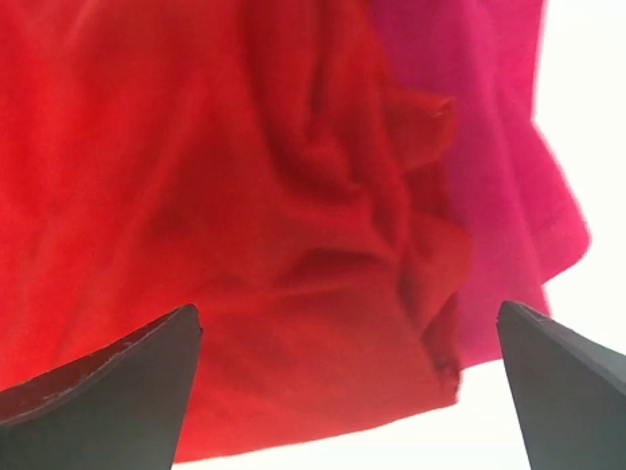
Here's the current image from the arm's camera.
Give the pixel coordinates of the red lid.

I don't see a red lid.

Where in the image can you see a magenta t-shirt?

512,153

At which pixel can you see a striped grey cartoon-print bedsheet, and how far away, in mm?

I can't see the striped grey cartoon-print bedsheet here.

